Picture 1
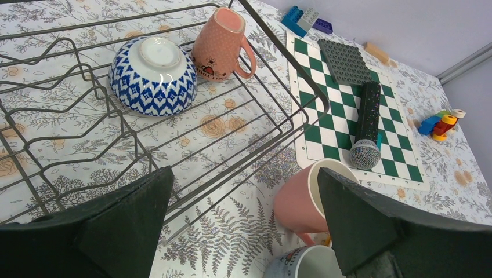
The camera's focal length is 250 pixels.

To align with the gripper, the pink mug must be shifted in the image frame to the right.
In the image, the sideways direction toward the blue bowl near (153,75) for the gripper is left.
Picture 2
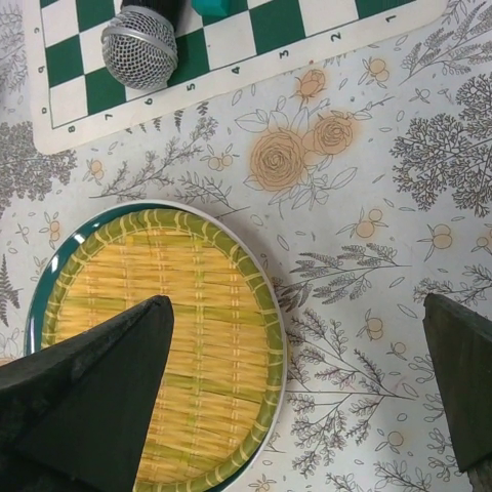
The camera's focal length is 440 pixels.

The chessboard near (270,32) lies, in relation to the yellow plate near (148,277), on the right side of it in the image.
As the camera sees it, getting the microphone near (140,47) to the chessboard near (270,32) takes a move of 8.6 cm to the right, 2.0 cm up and 2.0 cm forward.
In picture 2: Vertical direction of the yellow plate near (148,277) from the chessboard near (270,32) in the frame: down
